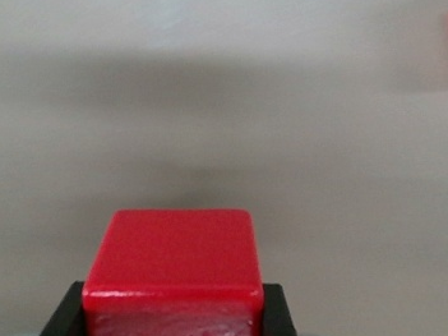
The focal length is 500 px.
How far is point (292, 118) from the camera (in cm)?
29.0
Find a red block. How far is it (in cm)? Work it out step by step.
Pixel: (172, 288)
Edges: (87, 316), (259, 316)
Size in pixels = 259 − 87 = 172 px
True size ≈ 4.8 cm
Distance = focal length × true size / size in pixels = 500 × 4.8 / 172 = 14.0 cm
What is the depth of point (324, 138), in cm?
29.3
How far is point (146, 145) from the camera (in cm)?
29.1
